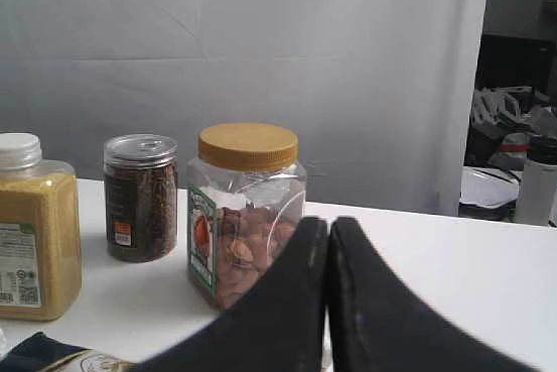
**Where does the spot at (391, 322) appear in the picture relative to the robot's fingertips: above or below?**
In the picture, the spot at (391, 322) is below the robot's fingertips.

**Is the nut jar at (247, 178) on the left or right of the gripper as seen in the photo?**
Confirmed: left.

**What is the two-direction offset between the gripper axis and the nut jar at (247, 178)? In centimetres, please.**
Go 6.5 centimetres to the left and 11.5 centimetres down.

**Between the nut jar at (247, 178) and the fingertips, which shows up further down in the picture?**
The fingertips are further down in the picture.

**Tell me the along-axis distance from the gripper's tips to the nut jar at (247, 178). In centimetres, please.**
The nut jar at (247, 178) is 30.5 centimetres ahead.

